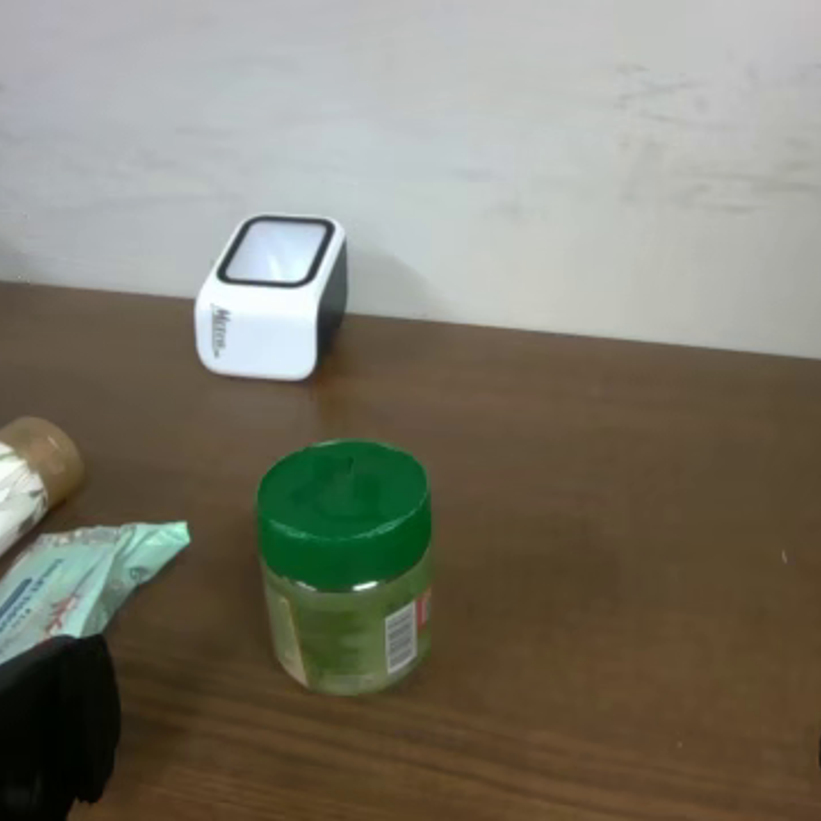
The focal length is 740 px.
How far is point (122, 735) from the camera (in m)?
0.28
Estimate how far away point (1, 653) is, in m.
0.27
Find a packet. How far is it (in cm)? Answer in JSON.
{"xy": [64, 589], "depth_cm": 29.4}
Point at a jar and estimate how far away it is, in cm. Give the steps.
Pixel: (343, 502)
Edge pixels: (344, 441), (344, 694)
Apparent size = 694 - 441 = 253 px
Real size ≈ 10.1 cm
Distance = focal length · real size / apparent size = 740 · 10.1 / 253 = 29.5 cm
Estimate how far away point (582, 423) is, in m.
0.50
